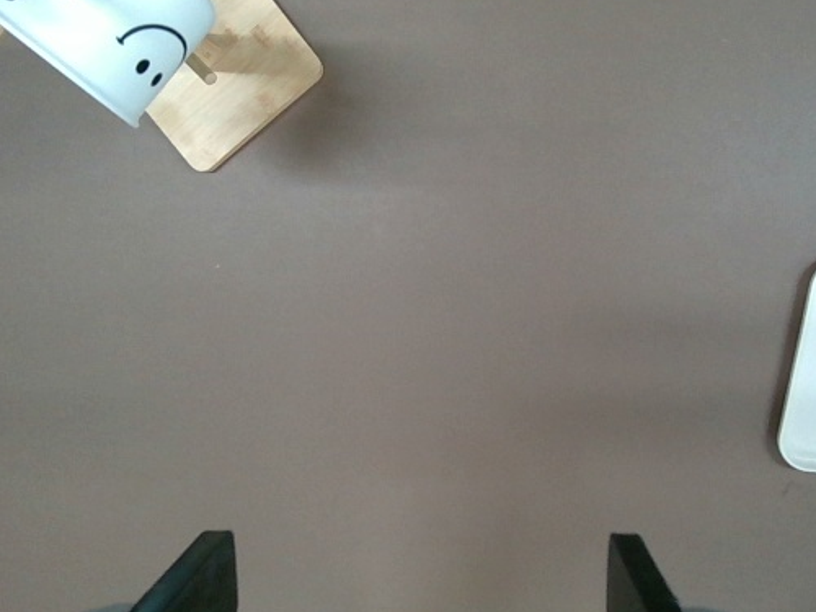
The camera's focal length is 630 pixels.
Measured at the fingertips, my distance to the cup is 13 inches.
